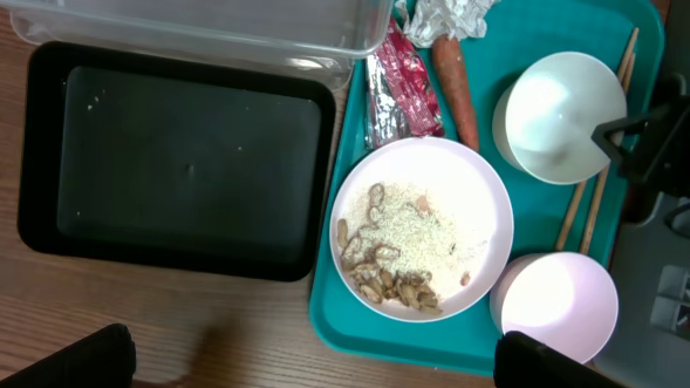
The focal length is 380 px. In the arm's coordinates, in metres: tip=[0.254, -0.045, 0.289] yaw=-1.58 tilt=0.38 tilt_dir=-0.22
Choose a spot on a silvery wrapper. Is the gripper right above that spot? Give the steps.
Silvery wrapper: pixel (451, 18)
Spot straight below the gripper: (291, 221)
Gap right in the image ≈ 0.145 m
Gap up in the image ≈ 0.192 m
Image right, in the arm's axes = (cos(yaw), sin(yaw)) = (cos(-1.58), sin(-1.58)) = (-0.009, -1.000)
Image up, in the arm's axes = (-sin(yaw), cos(yaw)) = (1.000, -0.009)
Move = gap right · image right + gap up · image up = 0.145 · (-0.009, -1.000) + 0.192 · (1.000, -0.009) = (0.191, -0.147) m
New position = tip + move = (0.254, -0.045) + (0.191, -0.147) = (0.445, -0.192) m
Length of the move = √(0.191² + (-0.147)²) = 0.241 m
Lined up (within 0.02 m)? 0.241 ≥ 0.02, so no
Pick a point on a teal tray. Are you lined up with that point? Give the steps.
Teal tray: pixel (540, 28)
Spot straight below the gripper: (291, 221)
Gap right in the image ≈ 0.253 m
Gap up in the image ≈ 0.199 m
Image right, in the arm's axes = (cos(yaw), sin(yaw)) = (cos(-1.58), sin(-1.58)) = (-0.009, -1.000)
Image up, in the arm's axes = (-sin(yaw), cos(yaw)) = (1.000, -0.009)
Move = gap right · image right + gap up · image up = 0.253 · (-0.009, -1.000) + 0.199 · (1.000, -0.009) = (0.197, -0.255) m
New position = tip + move = (0.254, -0.045) + (0.197, -0.255) = (0.451, -0.300) m
Length of the move = √(0.197² + (-0.255)²) = 0.322 m
Lined up (within 0.02 m)? 0.322 ≥ 0.02, so no
